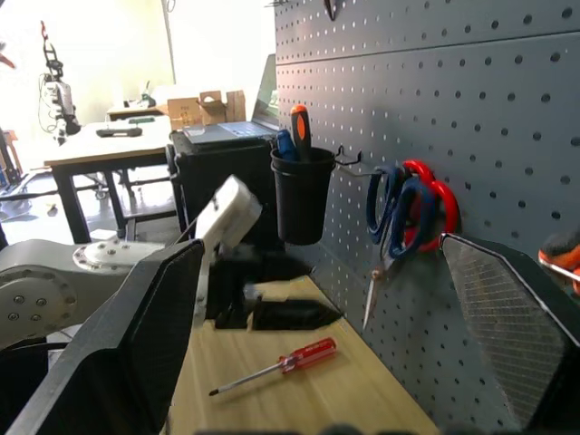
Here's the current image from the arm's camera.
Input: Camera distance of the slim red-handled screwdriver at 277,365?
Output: 464 millimeters or so.
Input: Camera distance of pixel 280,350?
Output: 502 millimeters or so.
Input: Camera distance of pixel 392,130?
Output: 367 millimeters or so.
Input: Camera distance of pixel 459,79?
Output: 277 millimeters or so.
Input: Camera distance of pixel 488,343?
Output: 83 millimeters or so.
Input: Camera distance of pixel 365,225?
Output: 451 millimeters or so.
